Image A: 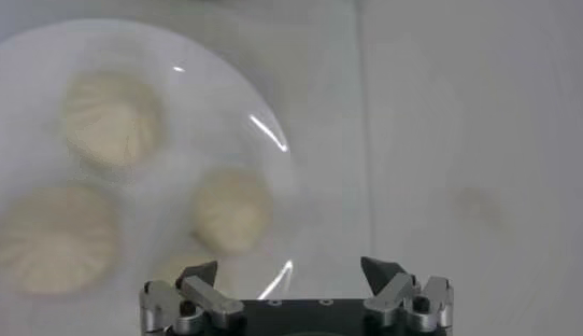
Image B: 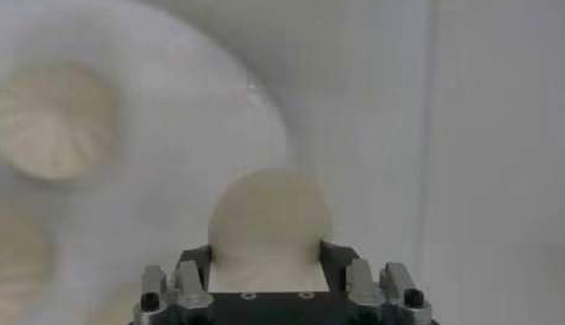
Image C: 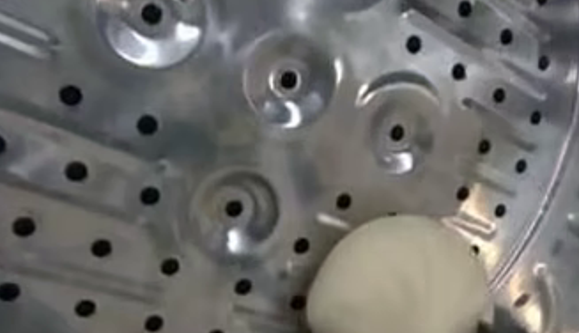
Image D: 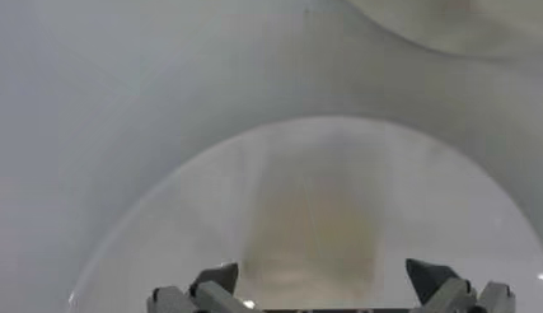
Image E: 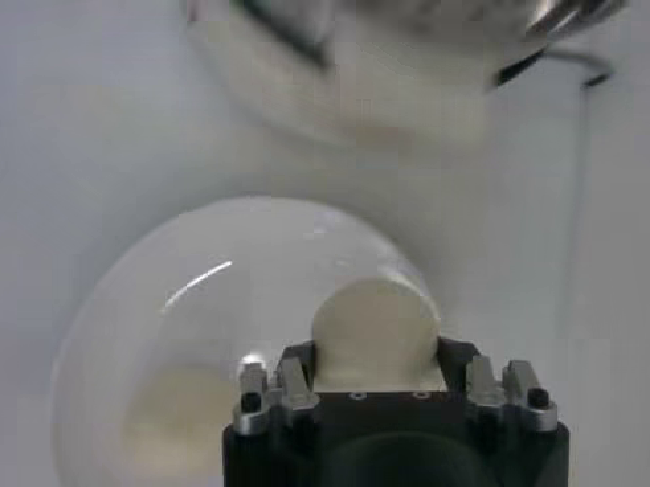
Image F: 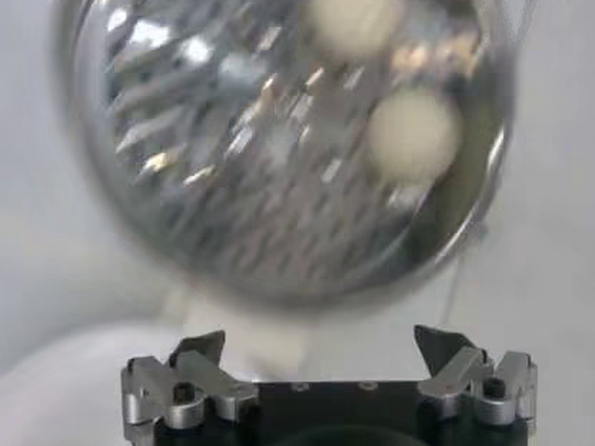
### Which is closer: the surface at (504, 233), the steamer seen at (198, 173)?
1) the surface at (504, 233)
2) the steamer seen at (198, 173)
2

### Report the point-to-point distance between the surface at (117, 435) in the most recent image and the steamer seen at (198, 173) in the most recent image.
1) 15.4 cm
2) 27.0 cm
2

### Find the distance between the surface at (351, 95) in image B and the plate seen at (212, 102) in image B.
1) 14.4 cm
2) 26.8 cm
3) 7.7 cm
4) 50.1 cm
1

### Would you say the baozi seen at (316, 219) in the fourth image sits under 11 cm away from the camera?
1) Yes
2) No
2

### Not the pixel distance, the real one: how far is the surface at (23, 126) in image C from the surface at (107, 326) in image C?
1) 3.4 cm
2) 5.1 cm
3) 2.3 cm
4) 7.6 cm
4

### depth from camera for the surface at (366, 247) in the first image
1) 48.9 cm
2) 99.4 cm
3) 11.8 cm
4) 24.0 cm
1

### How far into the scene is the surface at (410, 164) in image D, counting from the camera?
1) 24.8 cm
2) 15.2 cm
1

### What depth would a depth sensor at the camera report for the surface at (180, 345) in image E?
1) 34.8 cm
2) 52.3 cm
1

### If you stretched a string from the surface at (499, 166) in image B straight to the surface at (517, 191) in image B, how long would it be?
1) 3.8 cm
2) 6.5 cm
1

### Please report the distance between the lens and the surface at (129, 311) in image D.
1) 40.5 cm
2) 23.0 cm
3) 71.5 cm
2

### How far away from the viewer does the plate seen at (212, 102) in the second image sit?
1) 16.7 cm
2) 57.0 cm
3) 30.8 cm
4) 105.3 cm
3

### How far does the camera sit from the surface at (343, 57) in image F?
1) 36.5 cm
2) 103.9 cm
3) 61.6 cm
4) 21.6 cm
1

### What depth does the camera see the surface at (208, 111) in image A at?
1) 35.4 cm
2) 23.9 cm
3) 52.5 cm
1

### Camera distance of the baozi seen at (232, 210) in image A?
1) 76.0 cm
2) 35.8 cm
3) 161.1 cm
2

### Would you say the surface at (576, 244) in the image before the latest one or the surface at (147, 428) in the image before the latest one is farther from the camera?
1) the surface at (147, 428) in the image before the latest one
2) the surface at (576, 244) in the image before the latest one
2

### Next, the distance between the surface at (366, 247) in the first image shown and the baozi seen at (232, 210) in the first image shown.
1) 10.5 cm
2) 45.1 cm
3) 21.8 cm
3

